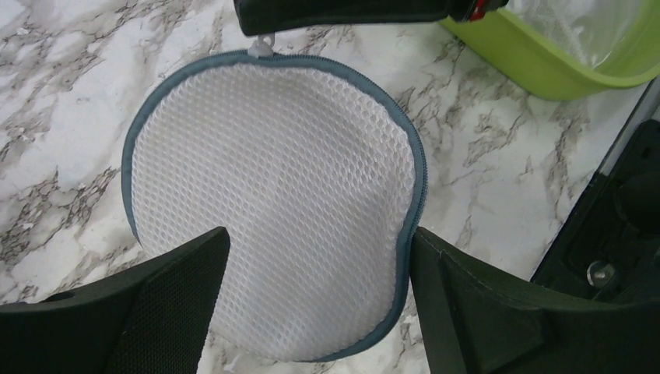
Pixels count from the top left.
which farther the spot at (x=268, y=206) vs the spot at (x=93, y=85): The spot at (x=93, y=85)
lens-to-spot at (x=602, y=18) distance: 33.4 centimeters
the spot at (x=399, y=216) distance from viewpoint: 13.6 centimeters
distance from camera to the spot at (x=318, y=72): 13.3 centimeters
range to the spot at (x=611, y=207): 34.0 centimeters
the spot at (x=459, y=54) depth: 37.5 centimeters
